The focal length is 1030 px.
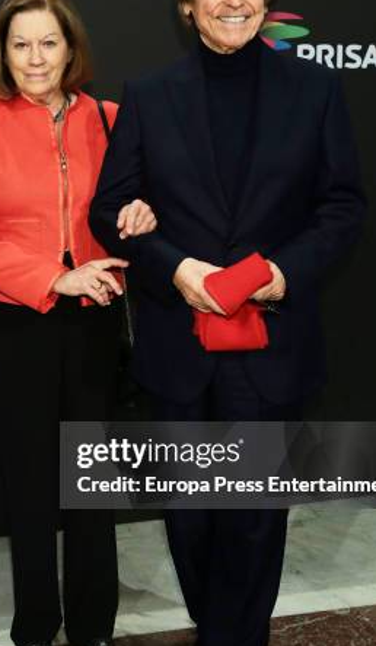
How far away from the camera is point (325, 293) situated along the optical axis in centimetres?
362

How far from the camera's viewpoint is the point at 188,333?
2345mm

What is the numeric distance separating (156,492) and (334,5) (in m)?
1.75

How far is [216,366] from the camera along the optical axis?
2.32 meters

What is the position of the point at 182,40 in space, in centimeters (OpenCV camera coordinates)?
(-2, -90, 327)

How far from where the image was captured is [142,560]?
3399mm

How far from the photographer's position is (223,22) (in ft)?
7.12

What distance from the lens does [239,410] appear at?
233 centimetres

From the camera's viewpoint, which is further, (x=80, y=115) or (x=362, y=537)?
(x=362, y=537)

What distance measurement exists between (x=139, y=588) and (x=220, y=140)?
1.57 meters

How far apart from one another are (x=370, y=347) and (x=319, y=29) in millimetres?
1131

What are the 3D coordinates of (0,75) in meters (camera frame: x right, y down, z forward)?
(-0.45, -0.59, 2.45)

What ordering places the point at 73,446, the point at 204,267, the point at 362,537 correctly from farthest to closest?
the point at 362,537 → the point at 73,446 → the point at 204,267

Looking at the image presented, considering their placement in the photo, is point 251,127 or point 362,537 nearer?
point 251,127

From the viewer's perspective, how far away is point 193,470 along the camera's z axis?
8.34 ft

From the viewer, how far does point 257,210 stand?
87.9 inches

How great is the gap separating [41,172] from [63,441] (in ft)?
2.27

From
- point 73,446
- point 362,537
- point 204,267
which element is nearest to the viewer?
point 204,267

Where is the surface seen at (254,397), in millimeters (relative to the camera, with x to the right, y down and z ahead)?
(149, 167, 2327)

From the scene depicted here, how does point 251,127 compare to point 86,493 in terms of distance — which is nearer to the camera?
point 251,127

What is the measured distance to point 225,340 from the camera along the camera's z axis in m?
2.24

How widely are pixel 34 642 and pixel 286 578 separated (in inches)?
34.6

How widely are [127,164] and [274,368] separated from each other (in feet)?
1.84
